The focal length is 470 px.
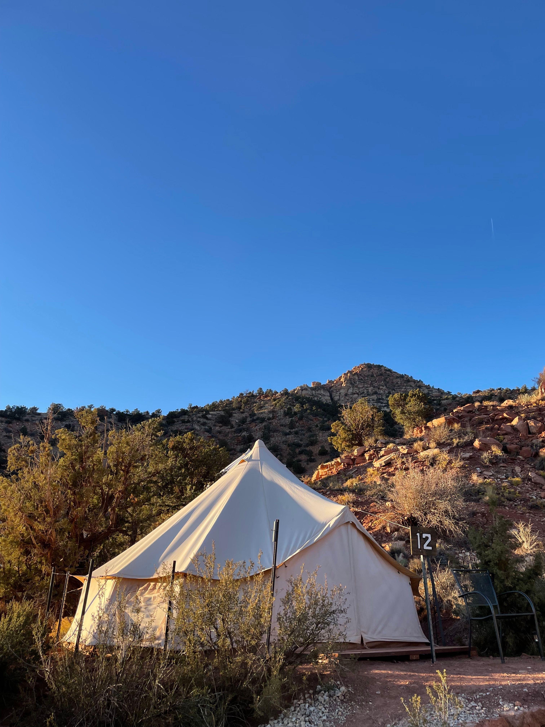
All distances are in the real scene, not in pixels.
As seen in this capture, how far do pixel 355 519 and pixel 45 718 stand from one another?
17.8ft

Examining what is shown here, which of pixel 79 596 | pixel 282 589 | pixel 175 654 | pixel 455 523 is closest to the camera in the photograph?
pixel 175 654

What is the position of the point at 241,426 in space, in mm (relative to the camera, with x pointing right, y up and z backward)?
(-2883, -5893, -43969)

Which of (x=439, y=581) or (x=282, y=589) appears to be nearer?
(x=282, y=589)

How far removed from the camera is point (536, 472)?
59.3 feet

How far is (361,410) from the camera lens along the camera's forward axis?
32.9 meters

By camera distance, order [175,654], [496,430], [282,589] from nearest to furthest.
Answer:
[175,654]
[282,589]
[496,430]

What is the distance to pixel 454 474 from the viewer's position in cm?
1770

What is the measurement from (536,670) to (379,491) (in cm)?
1217

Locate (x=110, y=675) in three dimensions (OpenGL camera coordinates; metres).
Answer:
(-1.64, -3.16, -4.78)

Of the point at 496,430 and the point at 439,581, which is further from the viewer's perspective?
the point at 496,430

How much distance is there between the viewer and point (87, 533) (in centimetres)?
1182

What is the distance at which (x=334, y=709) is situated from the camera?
16.9 feet

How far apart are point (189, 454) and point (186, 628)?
19.2 metres

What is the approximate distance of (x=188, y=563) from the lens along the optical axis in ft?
24.4

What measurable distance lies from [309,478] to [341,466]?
5.91ft

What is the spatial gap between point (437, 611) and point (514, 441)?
13882mm

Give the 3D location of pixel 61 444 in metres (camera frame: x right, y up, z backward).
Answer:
(-5.13, -1.95, -11.43)

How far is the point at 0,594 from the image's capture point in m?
9.98

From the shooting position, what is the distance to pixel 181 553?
314 inches

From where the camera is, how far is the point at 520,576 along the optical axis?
8.34 m

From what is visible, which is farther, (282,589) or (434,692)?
(282,589)

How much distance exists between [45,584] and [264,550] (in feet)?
18.0
